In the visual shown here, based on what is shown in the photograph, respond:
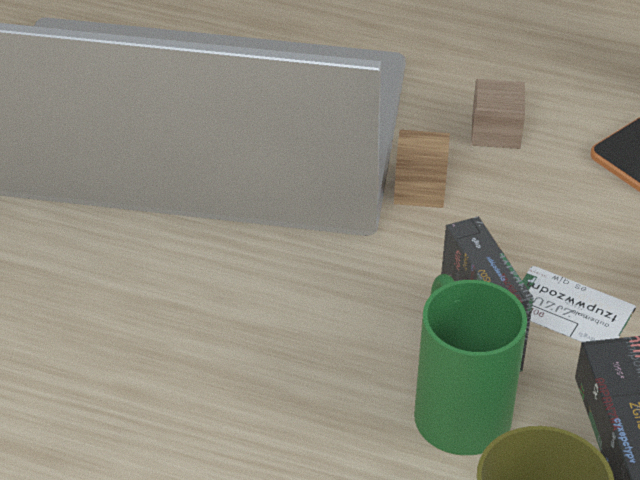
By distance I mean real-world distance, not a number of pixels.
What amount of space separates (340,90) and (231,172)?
5.59 inches

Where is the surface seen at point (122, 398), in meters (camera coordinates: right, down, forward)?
(-0.139, 0.112, 1.156)

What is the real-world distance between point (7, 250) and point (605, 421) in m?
0.47

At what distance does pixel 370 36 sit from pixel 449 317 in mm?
418

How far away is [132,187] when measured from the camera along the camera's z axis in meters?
1.27

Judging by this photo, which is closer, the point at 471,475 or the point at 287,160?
the point at 471,475

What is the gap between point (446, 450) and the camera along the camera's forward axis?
1.12m

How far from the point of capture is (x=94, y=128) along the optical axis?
1.21 m

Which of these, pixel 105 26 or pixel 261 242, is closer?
pixel 261 242

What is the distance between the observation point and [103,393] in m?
1.16

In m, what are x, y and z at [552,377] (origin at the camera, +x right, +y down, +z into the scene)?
(0.167, 0.099, 1.177)

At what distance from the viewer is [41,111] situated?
47.10 inches

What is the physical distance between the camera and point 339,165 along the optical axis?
120.1 centimetres

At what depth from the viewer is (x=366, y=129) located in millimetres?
1158

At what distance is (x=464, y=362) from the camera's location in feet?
3.47

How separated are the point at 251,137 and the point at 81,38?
0.481 feet

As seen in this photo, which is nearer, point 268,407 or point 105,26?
point 268,407
